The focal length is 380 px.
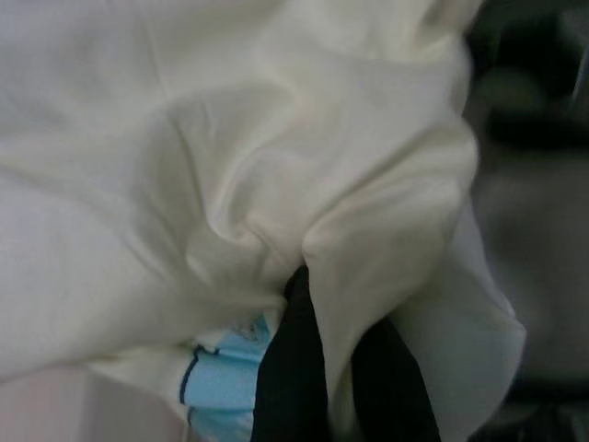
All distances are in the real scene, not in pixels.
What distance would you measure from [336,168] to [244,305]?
0.037 meters

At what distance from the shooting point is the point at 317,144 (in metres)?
0.085

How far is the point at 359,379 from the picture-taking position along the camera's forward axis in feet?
0.201

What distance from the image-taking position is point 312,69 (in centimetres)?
8.8

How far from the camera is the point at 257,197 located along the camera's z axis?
0.087 metres

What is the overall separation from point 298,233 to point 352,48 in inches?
1.73

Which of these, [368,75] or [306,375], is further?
[368,75]

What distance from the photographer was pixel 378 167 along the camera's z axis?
0.077 m

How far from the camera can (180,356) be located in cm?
9.5

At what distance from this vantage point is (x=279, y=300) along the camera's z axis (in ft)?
0.282

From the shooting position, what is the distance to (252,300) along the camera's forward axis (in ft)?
0.284

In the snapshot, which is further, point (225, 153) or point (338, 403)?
point (225, 153)

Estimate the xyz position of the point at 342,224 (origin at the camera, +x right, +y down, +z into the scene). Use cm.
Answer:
(0.9, 0.1, 7.5)

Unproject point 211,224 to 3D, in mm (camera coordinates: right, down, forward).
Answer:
(-20, 1, 87)

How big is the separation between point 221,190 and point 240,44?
0.117ft

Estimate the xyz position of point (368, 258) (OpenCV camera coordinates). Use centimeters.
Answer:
(1.3, 0.7, 7.2)

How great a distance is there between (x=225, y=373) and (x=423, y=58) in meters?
0.088

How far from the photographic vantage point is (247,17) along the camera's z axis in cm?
9.0

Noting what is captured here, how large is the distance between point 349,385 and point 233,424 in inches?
1.95

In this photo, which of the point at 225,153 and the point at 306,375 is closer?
the point at 306,375

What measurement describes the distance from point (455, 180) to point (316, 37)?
46 millimetres
